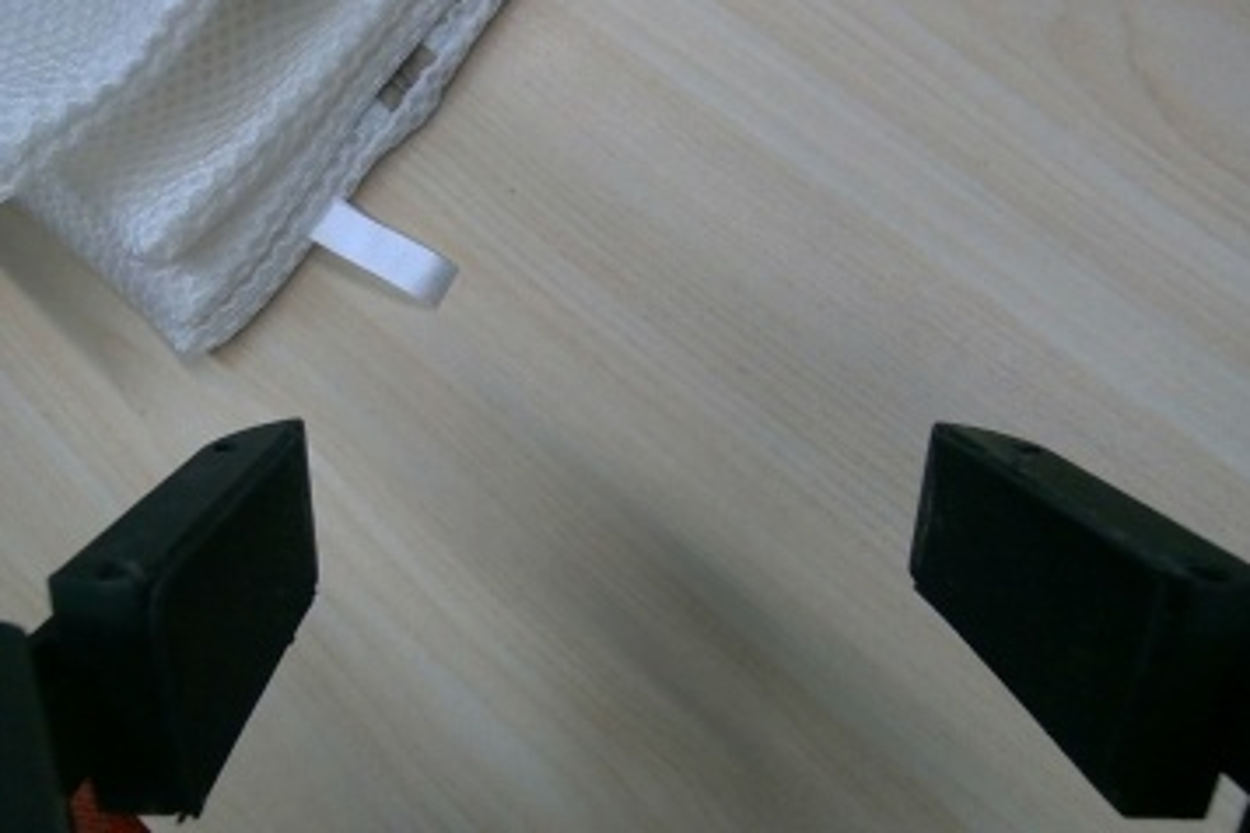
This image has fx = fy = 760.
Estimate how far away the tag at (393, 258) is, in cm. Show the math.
Physical size ≈ 3.3 cm
Opposite edges: (323, 218), (448, 289)
Size in the image = √((448 - 323)² + (289 - 218)²) = 144 px
Depth = focal length · physical size / size in the image = 760 · 3.3 / 144 = 17.4 cm
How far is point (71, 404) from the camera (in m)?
0.177
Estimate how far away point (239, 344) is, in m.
0.174
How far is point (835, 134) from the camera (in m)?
0.162
